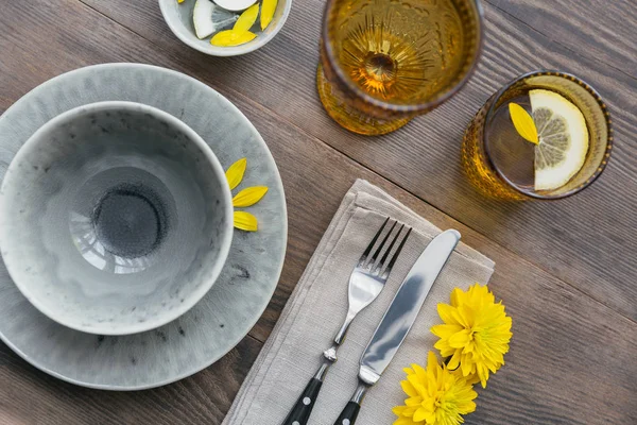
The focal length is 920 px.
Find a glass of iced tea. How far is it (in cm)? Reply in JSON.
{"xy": [549, 140], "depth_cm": 65.4}
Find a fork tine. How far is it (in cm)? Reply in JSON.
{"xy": [396, 254], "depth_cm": 64.9}
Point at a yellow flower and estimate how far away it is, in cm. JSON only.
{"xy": [474, 333], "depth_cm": 63.7}
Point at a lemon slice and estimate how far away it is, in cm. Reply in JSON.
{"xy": [557, 139], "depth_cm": 65.3}
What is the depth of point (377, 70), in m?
0.66
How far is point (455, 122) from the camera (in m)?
0.67
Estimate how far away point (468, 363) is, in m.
0.64
